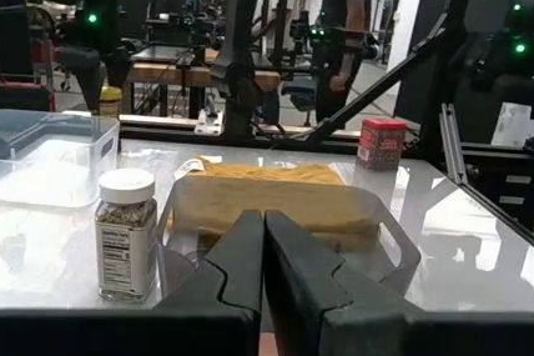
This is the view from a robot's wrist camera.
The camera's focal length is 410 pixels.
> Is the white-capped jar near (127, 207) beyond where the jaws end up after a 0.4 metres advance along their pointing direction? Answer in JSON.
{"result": false}
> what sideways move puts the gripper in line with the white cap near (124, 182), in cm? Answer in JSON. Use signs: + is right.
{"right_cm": -9.3}
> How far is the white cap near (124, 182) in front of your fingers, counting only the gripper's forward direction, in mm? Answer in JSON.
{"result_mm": 195}
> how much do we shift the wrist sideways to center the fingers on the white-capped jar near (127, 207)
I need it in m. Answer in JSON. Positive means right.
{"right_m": -0.090}
